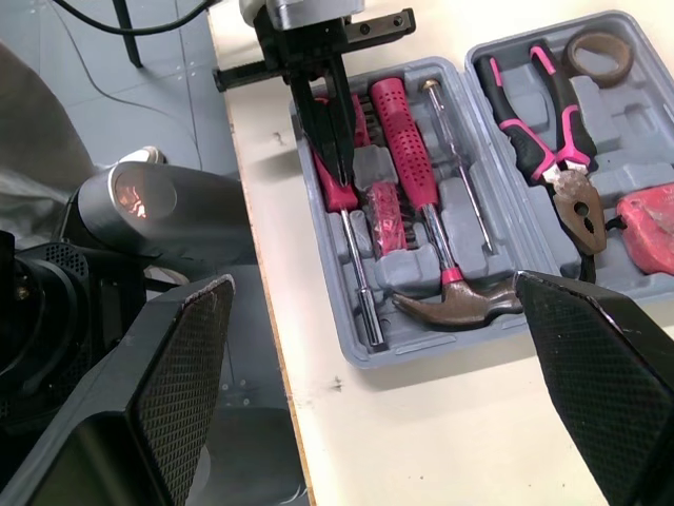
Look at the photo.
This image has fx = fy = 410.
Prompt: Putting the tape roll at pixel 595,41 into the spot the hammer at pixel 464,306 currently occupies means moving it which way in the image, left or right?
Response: Left

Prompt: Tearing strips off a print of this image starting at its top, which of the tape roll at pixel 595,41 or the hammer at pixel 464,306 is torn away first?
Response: The tape roll

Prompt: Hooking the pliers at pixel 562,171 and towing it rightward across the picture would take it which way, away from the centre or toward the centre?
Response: Away from the centre

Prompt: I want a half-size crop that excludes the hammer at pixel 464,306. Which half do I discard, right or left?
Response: Right

